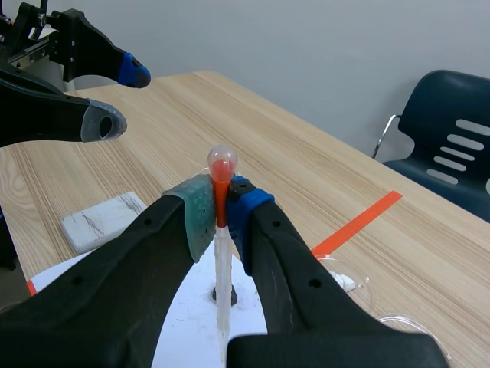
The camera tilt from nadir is 51°.
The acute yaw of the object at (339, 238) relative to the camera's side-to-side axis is 40°.
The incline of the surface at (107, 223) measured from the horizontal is 3°.
